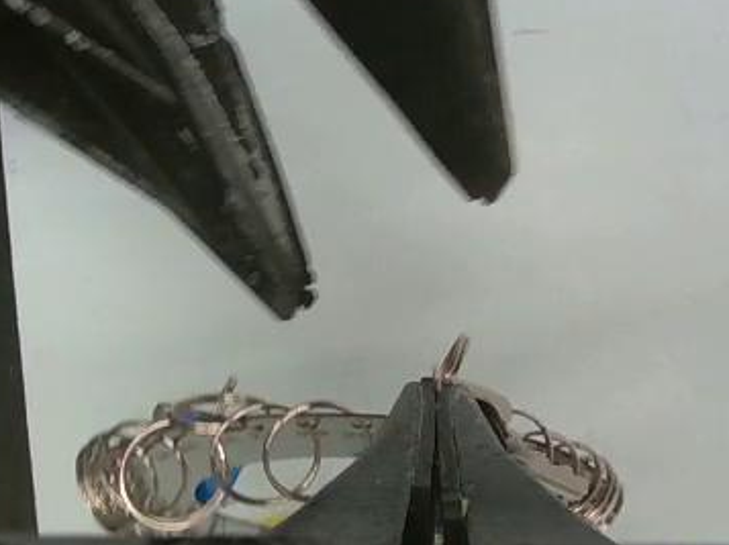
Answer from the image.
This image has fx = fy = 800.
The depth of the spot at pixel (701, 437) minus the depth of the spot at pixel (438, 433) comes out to 0.290 metres.
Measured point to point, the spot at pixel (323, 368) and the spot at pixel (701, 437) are 0.202 metres apart.
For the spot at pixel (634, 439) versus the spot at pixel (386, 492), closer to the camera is the spot at pixel (386, 492).
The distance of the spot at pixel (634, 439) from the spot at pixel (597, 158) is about 0.177 metres.
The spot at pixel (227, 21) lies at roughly 0.480 metres from the camera.
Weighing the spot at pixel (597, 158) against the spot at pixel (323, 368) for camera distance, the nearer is the spot at pixel (323, 368).
